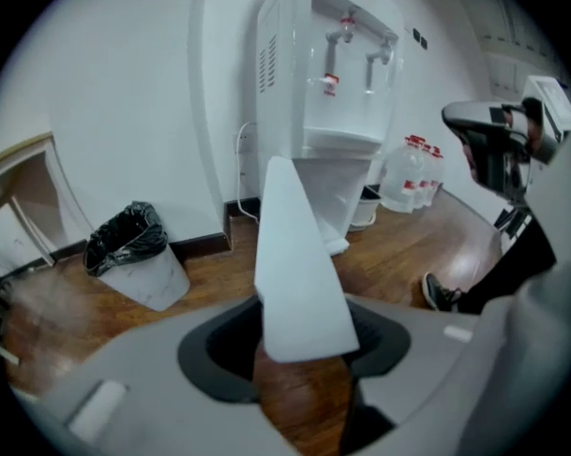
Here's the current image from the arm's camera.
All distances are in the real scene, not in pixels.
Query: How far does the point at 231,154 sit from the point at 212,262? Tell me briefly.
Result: approx 456 mm
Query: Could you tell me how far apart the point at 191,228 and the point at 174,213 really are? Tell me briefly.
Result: 76 mm or so.
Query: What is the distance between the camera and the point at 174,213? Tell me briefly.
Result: Maybe 374 mm.
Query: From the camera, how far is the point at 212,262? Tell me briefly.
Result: 483 mm.
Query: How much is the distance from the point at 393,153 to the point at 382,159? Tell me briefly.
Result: Estimated: 706 mm.
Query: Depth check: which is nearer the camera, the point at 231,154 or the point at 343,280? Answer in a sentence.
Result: The point at 343,280 is in front.
